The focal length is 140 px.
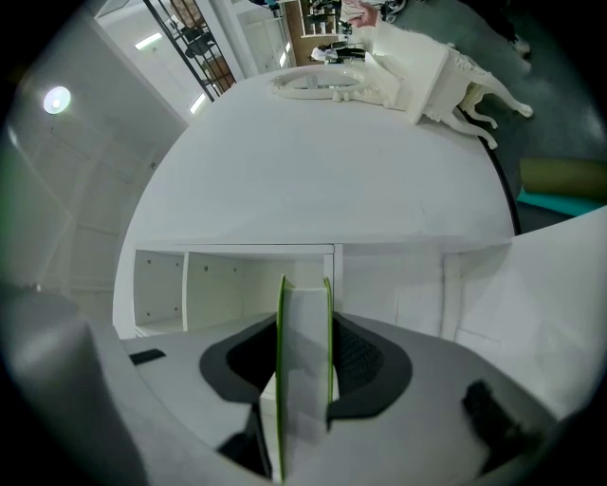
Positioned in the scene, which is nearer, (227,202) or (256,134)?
(227,202)

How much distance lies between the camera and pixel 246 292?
47.1 centimetres

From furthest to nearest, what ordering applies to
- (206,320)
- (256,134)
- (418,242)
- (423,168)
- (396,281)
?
(256,134) > (423,168) > (396,281) > (206,320) > (418,242)

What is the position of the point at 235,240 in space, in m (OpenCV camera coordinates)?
(-0.130, -0.002, 0.254)

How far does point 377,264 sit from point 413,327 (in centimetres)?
27.8

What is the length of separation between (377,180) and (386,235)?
395mm

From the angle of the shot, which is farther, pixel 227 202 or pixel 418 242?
pixel 227 202

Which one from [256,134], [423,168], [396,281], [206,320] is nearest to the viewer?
[206,320]

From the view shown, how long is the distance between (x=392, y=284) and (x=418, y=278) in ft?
0.353

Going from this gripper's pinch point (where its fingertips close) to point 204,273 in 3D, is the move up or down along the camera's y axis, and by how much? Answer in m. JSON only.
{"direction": "down", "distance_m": 0.026}

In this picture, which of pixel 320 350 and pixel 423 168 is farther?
pixel 423 168

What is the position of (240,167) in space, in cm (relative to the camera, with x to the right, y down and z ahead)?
(-30.4, -35.2, 60.1)

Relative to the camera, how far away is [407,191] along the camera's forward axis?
0.483 meters

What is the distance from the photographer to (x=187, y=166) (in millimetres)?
682

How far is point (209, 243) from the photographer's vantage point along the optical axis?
261mm

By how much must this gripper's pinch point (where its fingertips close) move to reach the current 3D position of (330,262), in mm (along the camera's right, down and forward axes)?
(49, -20, 122)

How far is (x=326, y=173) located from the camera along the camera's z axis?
53.7 centimetres

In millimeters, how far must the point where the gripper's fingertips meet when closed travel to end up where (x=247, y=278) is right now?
430

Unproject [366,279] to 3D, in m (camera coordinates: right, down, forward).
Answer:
(0.206, 0.126, 0.447)

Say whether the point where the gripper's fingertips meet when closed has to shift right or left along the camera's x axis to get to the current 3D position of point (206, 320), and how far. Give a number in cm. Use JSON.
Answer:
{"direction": "left", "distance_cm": 24.2}

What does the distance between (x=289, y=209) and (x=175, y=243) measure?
37.7 cm

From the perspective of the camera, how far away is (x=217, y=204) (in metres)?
0.577

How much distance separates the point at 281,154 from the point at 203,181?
0.430 m

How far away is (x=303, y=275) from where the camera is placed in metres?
0.466

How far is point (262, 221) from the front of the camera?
531mm

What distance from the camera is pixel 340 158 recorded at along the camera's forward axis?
0.543m

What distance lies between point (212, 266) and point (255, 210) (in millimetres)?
284
